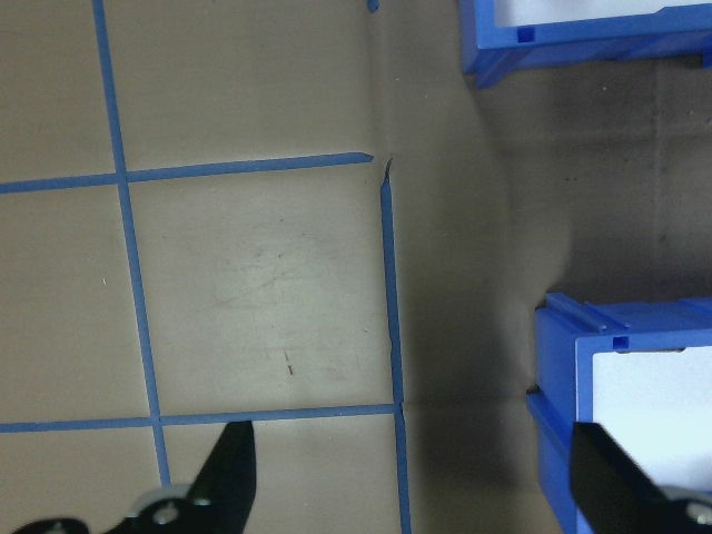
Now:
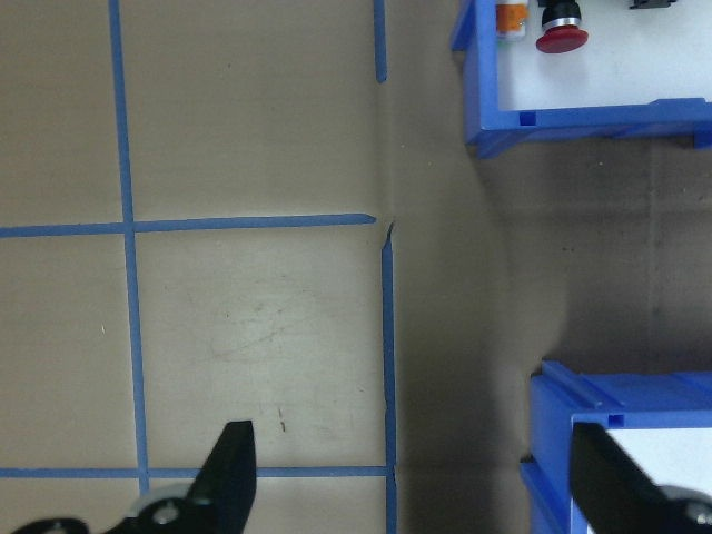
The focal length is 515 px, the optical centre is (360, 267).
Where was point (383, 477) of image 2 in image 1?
[391, 415]
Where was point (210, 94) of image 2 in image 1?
[195, 32]
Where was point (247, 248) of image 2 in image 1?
[243, 193]
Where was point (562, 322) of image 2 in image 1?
[566, 253]
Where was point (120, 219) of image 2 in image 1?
[112, 170]
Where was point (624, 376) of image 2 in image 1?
[629, 305]
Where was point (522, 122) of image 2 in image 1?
[520, 39]
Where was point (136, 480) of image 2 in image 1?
[150, 428]
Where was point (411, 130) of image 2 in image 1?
[405, 61]
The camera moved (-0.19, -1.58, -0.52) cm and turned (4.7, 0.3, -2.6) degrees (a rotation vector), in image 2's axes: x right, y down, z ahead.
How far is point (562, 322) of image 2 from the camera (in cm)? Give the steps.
Match in image 1: (566, 253)
Lens distortion: small
Corrected for the turn = (566, 253) rotated by (-4.7, -0.3, 2.6) degrees = (563, 305)
Disparity in y = 305 - 322 = -17 px
Pixels from centre = 305 - 267 = 38 px
Depth = (focal length * move down - pixels from centre * move ahead) / disparity = (515 * (-1.58) - 38 * (-0.52)) / (-17) = (-813.7 - (-19.76)) / (-17) = -793.94 / (-17) = 46.7 cm
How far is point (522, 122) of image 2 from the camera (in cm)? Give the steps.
Match in image 1: (520, 39)
Lens distortion: small
Corrected for the turn = (520, 39) rotated by (-4.7, -0.3, 2.6) degrees = (521, 95)
Disparity in y = 95 - 122 = -27 px
Pixels from centre = 95 - 267 = -172 px
Depth = (focal length * move down - pixels from centre * move ahead) / disparity = (515 * (-1.58) - (-172) * (-0.52)) / (-27) = (-813.7 - 89.44) / (-27) = -903.14 / (-27) = 33.4 cm
